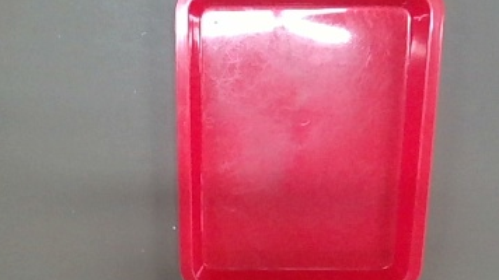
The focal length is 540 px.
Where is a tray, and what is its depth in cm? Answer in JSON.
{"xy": [189, 135], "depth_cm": 55.5}
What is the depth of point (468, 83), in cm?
56.9
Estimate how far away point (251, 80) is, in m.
0.571
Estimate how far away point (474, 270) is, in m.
0.620
